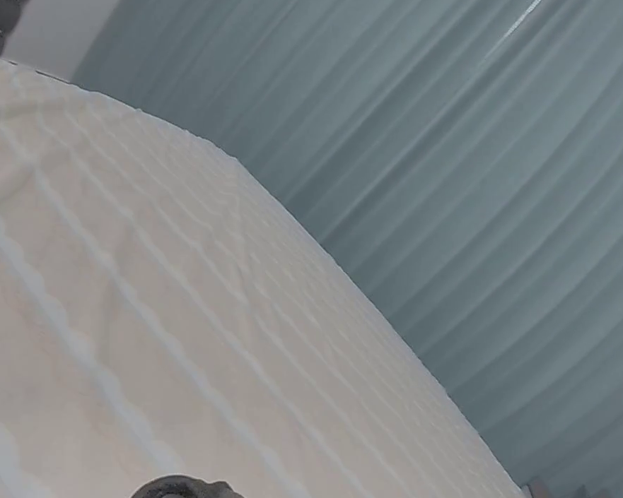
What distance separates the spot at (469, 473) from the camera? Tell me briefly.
About 63.3 centimeters from the camera.
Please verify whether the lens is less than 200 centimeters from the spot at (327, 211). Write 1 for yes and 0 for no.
1
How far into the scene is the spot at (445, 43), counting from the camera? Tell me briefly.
The depth is 130.9 centimeters.
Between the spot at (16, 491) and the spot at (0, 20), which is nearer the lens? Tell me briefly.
The spot at (16, 491) sits closer.
